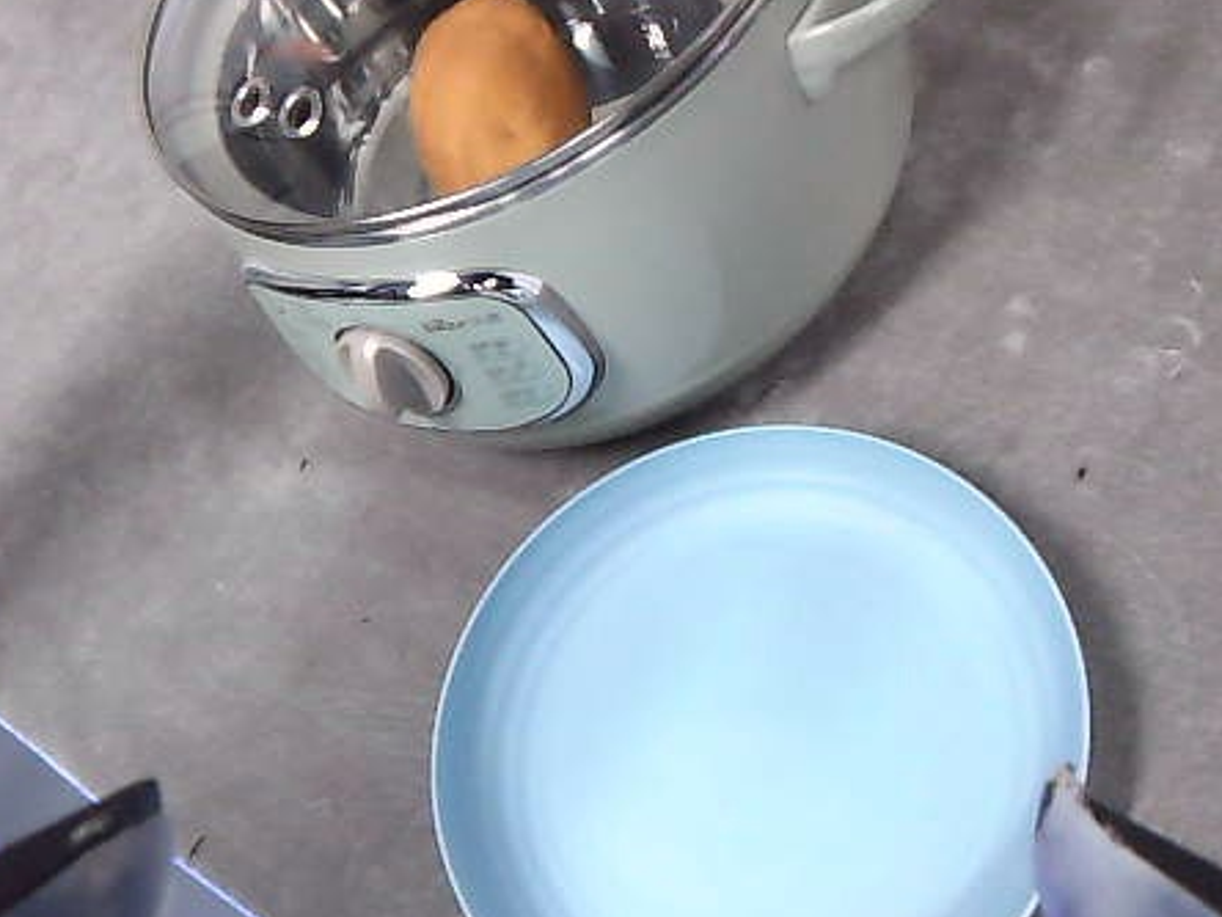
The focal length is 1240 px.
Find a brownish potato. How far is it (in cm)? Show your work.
Location: (496, 89)
Edge pixels: (414, 120), (565, 45)
Span in the image = √((565 - 414)² + (120 - 45)²) = 169 px
Physical span ≈ 5.8 cm
Depth = focal length × physical span / span in the image = 1240 × 5.8 / 169 = 42.6 cm
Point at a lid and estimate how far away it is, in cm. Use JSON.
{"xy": [290, 26], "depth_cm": 47.0}
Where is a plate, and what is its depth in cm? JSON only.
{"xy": [766, 695], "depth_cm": 39.1}
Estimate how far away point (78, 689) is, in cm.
50.8
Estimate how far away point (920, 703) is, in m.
0.370
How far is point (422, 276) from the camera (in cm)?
36.6
